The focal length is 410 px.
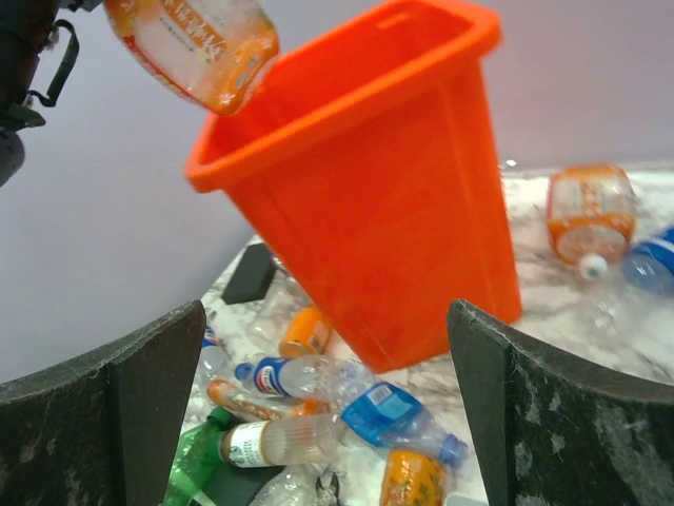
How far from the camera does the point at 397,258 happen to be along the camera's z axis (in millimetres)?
446

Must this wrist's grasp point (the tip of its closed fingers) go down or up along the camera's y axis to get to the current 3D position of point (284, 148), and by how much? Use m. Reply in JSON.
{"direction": "up", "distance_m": 0.107}

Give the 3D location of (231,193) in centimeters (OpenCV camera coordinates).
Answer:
(-9.8, -5.6, 37.1)

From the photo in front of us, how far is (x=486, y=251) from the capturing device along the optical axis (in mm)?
458

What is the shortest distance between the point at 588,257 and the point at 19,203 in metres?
0.895

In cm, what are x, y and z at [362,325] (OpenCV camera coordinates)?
(2.8, 8.5, 50.8)

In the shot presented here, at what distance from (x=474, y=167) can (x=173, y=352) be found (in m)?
0.337

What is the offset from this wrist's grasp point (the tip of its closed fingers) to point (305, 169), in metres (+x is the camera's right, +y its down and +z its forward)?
(-0.024, -0.095, 0.211)

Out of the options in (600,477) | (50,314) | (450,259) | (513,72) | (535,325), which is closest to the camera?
(600,477)

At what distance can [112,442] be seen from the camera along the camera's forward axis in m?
0.090

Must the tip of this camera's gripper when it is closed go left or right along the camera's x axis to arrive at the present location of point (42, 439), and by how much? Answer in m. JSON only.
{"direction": "left", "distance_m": 0.045}

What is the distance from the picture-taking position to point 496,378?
0.102 metres

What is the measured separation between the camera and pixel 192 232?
0.966 m

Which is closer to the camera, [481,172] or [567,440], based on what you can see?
[567,440]

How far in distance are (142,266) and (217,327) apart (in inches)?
8.60

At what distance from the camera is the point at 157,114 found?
2.907ft

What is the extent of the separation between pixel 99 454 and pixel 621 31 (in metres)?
0.733

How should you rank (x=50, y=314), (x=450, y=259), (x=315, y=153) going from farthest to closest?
(x=50, y=314) > (x=450, y=259) > (x=315, y=153)

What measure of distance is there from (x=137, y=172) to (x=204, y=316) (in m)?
0.823

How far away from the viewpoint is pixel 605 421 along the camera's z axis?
0.060 meters

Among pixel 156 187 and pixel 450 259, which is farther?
pixel 156 187

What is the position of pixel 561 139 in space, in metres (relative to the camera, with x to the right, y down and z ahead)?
(0.385, -0.202, 0.710)

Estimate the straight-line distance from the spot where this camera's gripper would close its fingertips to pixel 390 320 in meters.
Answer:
0.371

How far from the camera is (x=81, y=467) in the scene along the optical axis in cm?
7.9

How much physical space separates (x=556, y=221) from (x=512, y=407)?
53.6cm

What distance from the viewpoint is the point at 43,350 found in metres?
0.748

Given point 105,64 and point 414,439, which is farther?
point 105,64
